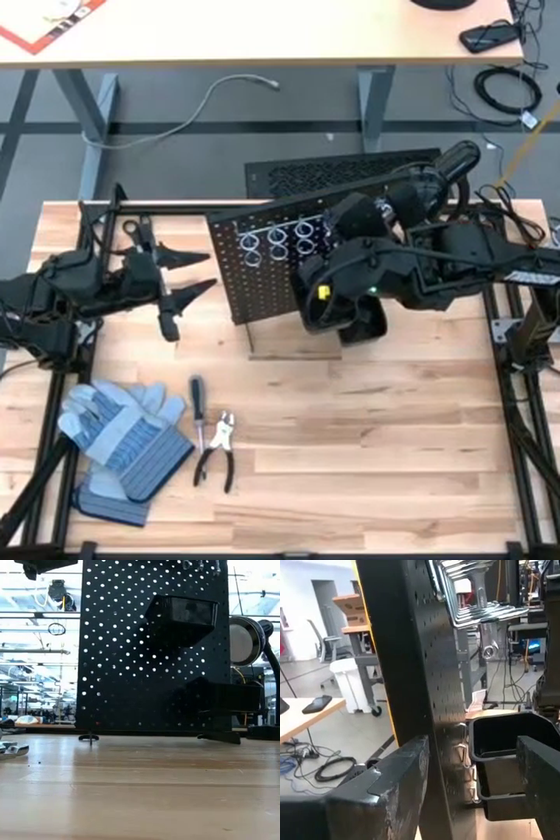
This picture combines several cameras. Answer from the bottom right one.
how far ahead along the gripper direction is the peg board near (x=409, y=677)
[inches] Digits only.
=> 2.2
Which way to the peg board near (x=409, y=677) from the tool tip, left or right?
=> left
